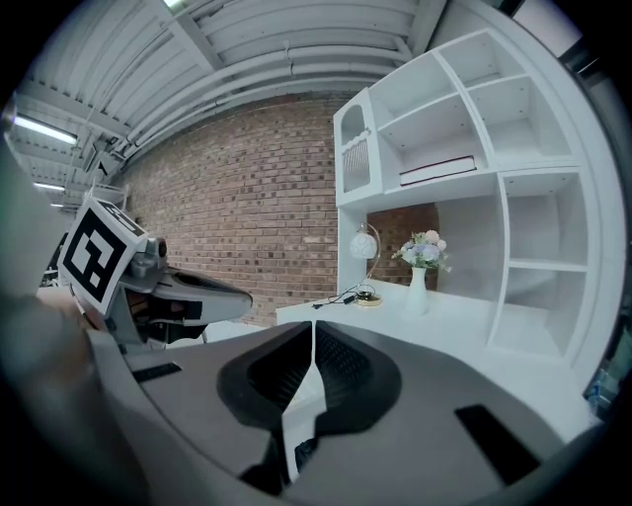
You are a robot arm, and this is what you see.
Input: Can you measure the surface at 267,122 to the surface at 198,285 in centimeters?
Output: 154.2 cm.
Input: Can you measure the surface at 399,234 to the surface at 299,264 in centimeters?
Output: 76.3 cm.
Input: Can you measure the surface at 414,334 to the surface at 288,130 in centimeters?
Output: 154.3 cm.
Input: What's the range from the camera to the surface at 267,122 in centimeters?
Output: 106.1 cm.
